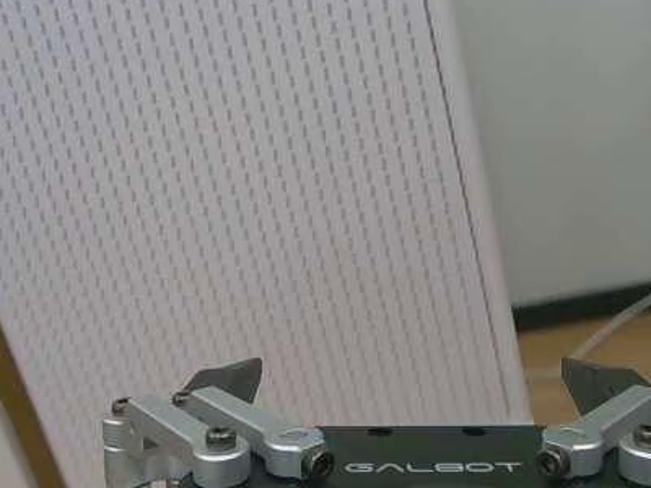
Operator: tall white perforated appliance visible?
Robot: yes
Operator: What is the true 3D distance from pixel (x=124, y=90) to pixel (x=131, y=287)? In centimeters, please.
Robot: approx. 20.5 centimeters
